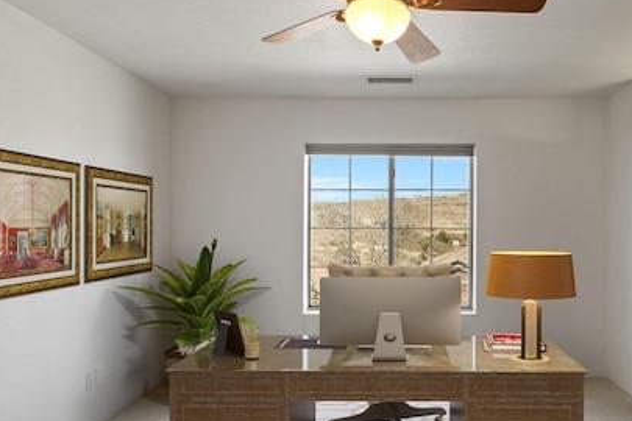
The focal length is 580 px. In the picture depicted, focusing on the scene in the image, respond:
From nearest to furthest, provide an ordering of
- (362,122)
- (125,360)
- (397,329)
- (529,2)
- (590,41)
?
(529,2), (397,329), (590,41), (125,360), (362,122)

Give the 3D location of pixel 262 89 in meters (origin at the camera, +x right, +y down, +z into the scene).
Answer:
(-0.43, -1.01, 5.01)

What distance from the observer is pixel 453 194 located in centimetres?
527

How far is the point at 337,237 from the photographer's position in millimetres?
5378

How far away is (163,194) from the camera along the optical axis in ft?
17.1

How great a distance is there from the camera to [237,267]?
528cm

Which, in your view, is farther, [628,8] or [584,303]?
[584,303]

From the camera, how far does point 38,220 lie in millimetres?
3453

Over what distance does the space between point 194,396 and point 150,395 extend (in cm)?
232

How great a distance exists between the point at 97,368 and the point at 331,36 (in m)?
2.69

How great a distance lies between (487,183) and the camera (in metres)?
5.08

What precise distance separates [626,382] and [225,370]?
11.4ft

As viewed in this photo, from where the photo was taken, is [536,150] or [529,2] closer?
[529,2]

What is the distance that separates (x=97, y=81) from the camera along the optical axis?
4.13 metres

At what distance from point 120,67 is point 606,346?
15.0ft

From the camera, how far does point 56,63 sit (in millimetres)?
3674

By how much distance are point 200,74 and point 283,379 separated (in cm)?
274

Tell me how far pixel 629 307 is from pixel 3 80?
4.53 m

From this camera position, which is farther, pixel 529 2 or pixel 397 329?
pixel 397 329

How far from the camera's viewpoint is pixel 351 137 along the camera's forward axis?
524cm

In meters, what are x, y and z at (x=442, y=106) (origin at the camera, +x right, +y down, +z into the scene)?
(1.14, -0.93, 5.16)

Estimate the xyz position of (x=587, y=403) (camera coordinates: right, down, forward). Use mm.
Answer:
(2079, 1477, 4210)

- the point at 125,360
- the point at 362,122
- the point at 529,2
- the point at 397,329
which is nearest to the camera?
the point at 529,2
